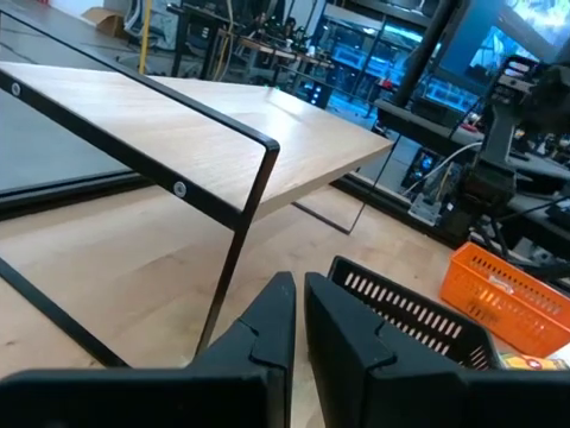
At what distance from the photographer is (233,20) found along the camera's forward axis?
3.528 meters

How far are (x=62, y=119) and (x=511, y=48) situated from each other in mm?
1263

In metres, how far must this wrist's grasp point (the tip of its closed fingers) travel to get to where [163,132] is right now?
0.154

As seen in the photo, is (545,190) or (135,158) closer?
(135,158)

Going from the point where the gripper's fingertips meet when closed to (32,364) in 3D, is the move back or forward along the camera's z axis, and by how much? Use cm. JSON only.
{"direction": "forward", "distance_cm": 11.4}

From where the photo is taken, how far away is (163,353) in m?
0.269

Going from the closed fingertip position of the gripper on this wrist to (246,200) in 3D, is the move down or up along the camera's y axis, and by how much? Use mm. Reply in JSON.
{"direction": "up", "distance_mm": 27}

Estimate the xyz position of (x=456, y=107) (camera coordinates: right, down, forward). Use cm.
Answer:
(48.5, -30.2, 112.0)

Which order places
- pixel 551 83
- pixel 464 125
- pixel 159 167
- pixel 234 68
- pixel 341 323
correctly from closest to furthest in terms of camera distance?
pixel 341 323 → pixel 159 167 → pixel 551 83 → pixel 464 125 → pixel 234 68

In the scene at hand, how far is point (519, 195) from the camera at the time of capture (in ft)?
3.361

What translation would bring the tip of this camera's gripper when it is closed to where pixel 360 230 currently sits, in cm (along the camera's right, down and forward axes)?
(11.4, 0.5, 50.5)

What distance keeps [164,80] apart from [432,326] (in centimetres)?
34.1

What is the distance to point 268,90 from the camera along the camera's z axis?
1.716ft

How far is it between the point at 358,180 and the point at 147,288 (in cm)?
54.6

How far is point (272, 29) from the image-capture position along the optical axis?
3.732 metres

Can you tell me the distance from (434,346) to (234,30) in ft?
12.317

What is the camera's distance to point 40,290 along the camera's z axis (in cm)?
27.5

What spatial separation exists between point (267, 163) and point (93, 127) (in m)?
0.105

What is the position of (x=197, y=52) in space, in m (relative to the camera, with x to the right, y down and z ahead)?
(-0.857, -1.568, 3.703)

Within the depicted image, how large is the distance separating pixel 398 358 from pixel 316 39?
418.2cm

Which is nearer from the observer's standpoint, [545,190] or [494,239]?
[494,239]

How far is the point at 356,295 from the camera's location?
1.254 ft

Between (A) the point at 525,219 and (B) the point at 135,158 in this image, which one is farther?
(A) the point at 525,219

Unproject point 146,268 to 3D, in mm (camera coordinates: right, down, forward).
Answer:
(-127, 49, 343)

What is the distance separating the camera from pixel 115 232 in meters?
0.371

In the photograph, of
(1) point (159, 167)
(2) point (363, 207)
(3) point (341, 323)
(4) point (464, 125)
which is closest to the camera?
(3) point (341, 323)

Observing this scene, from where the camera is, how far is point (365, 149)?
40.9 centimetres
